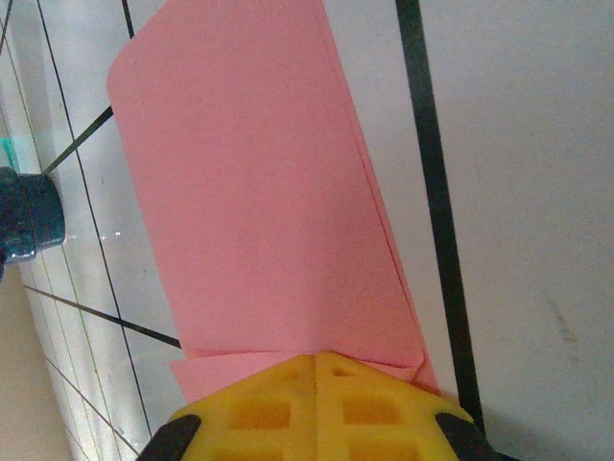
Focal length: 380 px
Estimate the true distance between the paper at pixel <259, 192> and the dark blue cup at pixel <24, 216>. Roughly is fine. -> 9 inches
